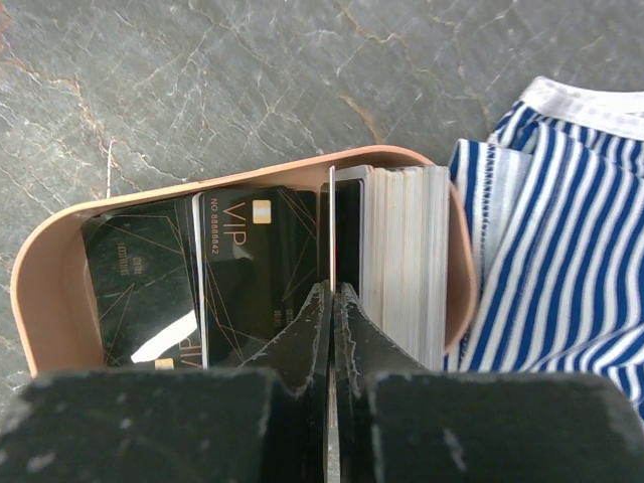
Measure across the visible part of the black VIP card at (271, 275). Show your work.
Physical size ≈ 5.4 cm
Edges: (200, 277), (316, 275)
Size in the image = √((316 − 200)² + (277 − 275)²) = 116 px
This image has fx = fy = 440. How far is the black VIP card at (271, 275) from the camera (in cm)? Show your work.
Distance from the camera = focal length × physical size / size in the image = 440 × 5.4 / 116 = 20.5 cm
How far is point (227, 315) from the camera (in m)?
0.200
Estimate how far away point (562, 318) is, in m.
0.201
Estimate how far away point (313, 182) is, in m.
0.200
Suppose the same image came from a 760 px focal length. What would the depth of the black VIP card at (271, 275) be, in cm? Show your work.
Distance from the camera = focal length × physical size / size in the image = 760 × 5.4 / 116 = 35.4 cm
